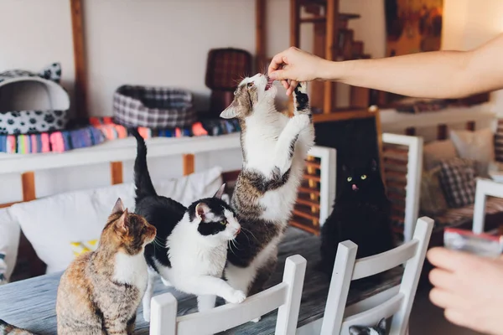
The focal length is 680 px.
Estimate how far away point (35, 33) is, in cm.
307.8
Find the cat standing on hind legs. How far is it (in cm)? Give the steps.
Position in the image: (266, 177)
Endpoints: (249, 295), (271, 80)
Apparent size = √((271 - 249)² + (295 - 80)²) = 216 px
Physical size ≈ 67.0 cm
Depth = focal length × physical size / apparent size = 680 × 67.0 / 216 = 210.9 cm
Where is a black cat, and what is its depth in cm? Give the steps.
Position in the image: (358, 216)
Endpoints: (330, 274), (375, 160)
Apparent size = √((375 - 330)² + (274 - 160)²) = 123 px
Physical size ≈ 43.2 cm
Depth = focal length × physical size / apparent size = 680 × 43.2 / 123 = 238.8 cm
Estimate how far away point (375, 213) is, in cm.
240.4
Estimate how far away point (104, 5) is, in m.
3.25
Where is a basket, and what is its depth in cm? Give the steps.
Position in the image: (153, 107)
Endpoints: (113, 104), (194, 110)
Apparent size = √((194 - 113)² + (110 - 104)²) = 81 px
Physical size ≈ 38.7 cm
Depth = focal length × physical size / apparent size = 680 × 38.7 / 81 = 324.9 cm
